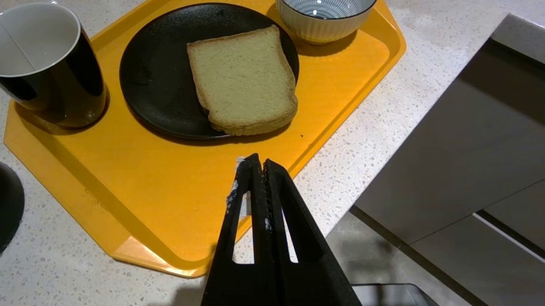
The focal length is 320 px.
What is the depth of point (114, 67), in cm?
38.5
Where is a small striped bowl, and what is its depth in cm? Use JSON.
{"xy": [324, 20], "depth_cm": 33.2}
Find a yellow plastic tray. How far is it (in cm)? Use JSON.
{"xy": [154, 205], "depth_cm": 30.8}
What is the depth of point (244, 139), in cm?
33.8
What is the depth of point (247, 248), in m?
0.29
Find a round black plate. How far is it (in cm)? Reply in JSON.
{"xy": [154, 83], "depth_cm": 36.0}
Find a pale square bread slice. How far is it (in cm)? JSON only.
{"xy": [241, 80], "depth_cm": 34.2}
